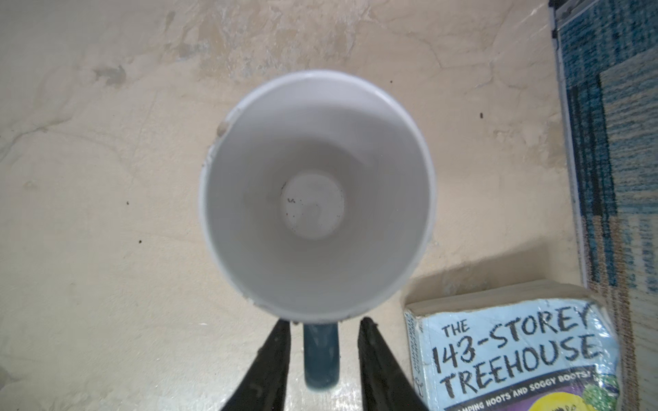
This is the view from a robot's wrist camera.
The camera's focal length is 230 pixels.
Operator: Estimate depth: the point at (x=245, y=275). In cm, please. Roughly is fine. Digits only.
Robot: 8
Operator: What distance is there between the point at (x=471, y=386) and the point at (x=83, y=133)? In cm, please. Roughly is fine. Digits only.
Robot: 33
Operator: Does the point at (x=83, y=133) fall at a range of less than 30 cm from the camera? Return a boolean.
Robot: true
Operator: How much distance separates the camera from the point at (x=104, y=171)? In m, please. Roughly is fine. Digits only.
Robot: 0.17
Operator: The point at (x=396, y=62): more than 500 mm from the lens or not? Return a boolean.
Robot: false
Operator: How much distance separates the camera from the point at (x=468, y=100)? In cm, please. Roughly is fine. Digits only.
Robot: 20
